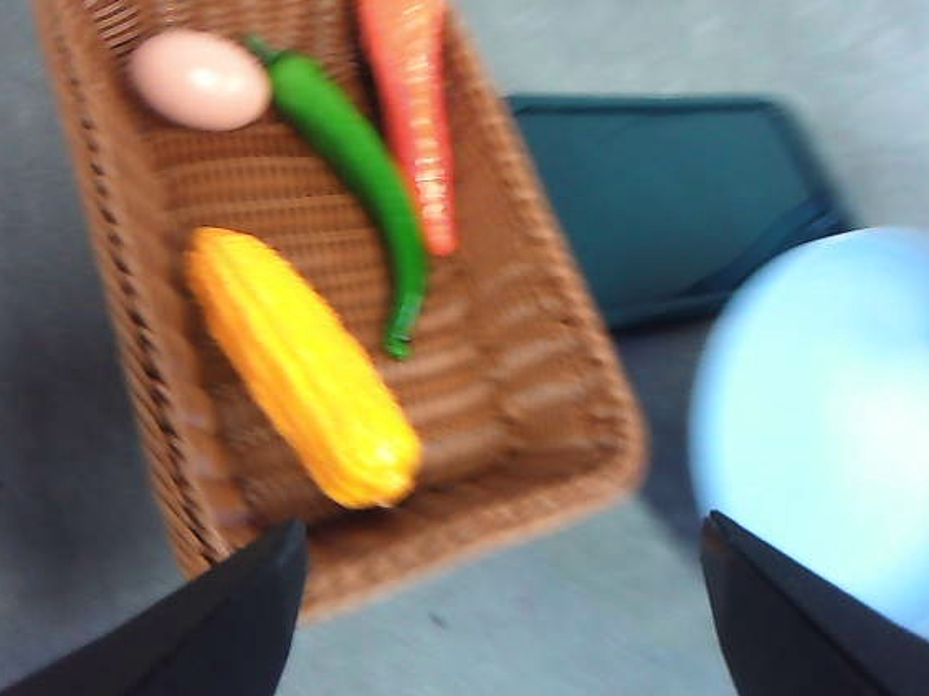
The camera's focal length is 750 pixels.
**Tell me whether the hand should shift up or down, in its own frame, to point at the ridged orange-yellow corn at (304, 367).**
down

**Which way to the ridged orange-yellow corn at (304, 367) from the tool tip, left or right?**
left

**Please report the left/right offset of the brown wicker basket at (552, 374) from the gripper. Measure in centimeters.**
right 2.1

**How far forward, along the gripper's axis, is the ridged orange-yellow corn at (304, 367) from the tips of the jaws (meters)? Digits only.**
0.169

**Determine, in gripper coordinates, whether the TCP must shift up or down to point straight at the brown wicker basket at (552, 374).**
down

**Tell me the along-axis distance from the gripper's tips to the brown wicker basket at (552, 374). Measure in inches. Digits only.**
9.0

